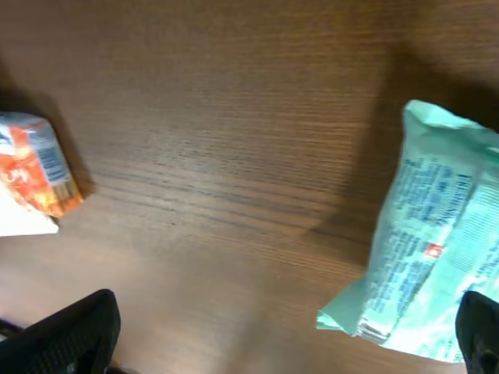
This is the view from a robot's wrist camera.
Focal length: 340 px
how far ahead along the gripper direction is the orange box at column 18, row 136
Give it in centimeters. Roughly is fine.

15 cm.

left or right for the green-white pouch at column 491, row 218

Right.

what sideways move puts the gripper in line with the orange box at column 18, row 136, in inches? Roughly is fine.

Left by 7 in.

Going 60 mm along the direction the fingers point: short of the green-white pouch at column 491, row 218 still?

No.

